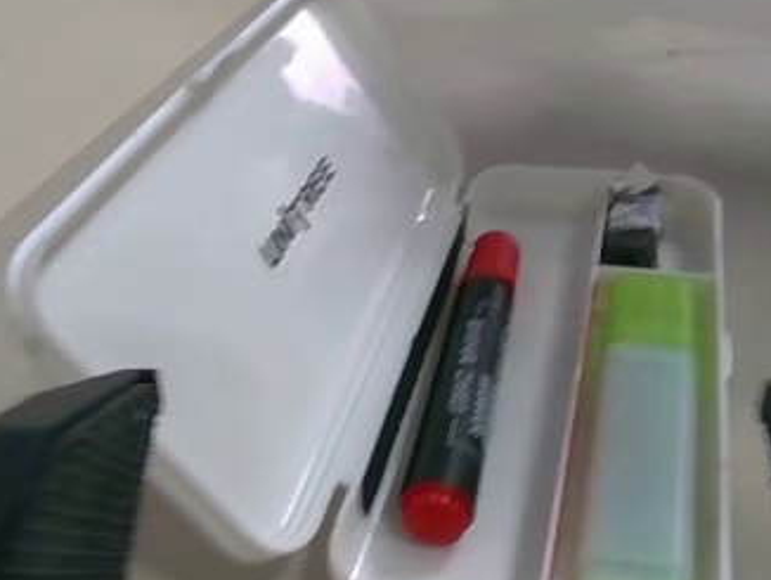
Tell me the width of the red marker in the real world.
About 16 millimetres across.
